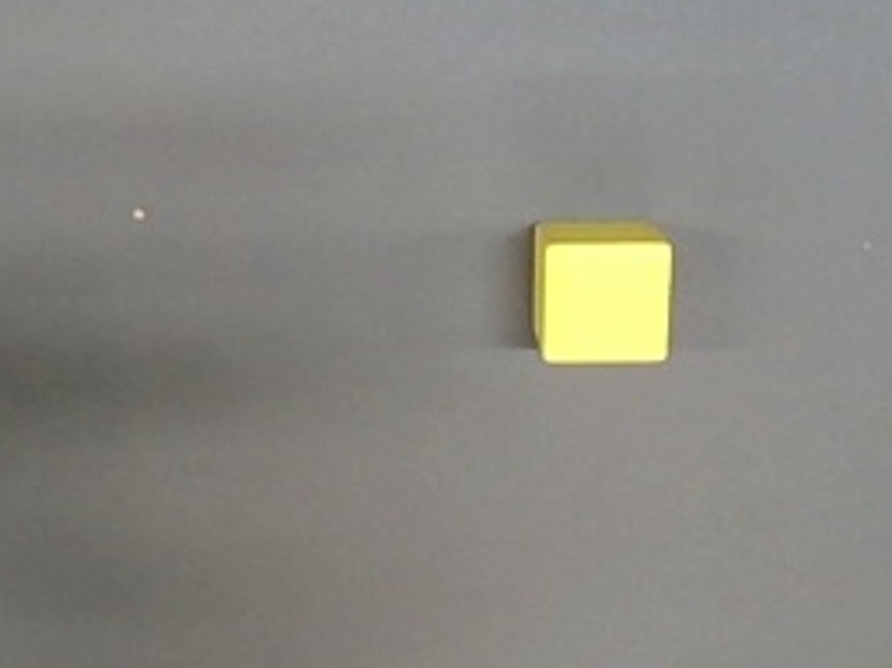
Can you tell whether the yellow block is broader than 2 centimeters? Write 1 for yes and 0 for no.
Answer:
1
